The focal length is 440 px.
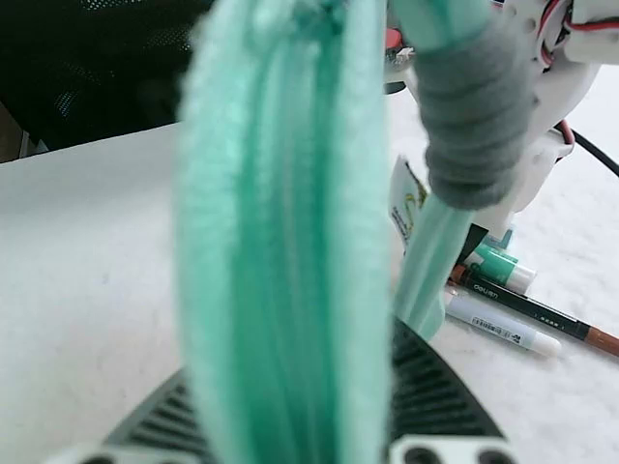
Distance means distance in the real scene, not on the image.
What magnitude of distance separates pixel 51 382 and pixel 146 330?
0.060 m

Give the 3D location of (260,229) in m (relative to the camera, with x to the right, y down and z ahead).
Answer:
(-0.010, -0.001, 0.087)

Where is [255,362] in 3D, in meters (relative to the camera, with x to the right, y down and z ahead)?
(-0.010, 0.025, 0.084)

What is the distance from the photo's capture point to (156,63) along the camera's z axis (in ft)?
1.569

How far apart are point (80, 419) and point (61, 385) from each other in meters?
0.029

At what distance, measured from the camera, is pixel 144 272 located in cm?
31.6

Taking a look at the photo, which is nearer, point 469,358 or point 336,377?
point 336,377

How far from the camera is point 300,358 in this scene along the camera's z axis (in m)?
0.085

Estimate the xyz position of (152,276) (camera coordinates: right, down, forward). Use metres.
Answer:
(-0.112, 0.030, 0.312)

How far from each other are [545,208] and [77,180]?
392 mm

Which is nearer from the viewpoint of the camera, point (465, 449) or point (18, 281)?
point (465, 449)

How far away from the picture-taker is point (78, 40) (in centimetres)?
43.5

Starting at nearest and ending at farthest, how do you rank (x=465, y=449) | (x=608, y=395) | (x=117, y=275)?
(x=465, y=449), (x=608, y=395), (x=117, y=275)

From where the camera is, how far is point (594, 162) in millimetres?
342

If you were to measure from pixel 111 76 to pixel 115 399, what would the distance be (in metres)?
0.368

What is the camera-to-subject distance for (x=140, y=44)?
1.500 ft

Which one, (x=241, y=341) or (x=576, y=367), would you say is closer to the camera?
(x=241, y=341)

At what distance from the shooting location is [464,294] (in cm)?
28.8

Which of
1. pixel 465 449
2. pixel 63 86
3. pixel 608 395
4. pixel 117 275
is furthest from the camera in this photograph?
pixel 63 86

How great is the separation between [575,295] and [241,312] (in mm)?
254

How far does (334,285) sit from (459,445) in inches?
1.34

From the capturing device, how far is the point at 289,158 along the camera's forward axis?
0.294 feet

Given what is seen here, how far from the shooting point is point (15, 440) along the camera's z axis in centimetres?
24.1
